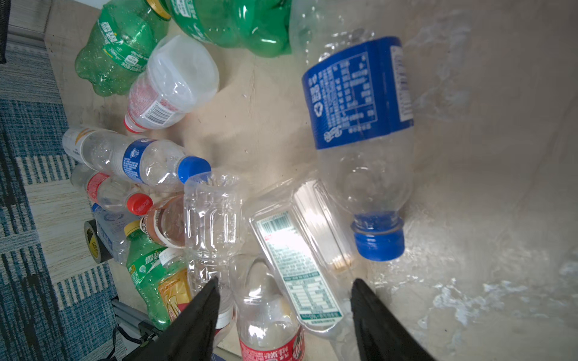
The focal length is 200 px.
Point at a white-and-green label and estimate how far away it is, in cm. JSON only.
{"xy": [306, 283], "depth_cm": 12.7}
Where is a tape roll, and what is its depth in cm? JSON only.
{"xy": [99, 252], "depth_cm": 48.9}
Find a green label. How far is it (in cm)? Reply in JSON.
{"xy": [123, 54], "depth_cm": 23.6}
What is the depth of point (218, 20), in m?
0.142
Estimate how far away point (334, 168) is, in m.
0.115
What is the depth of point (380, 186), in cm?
10.5
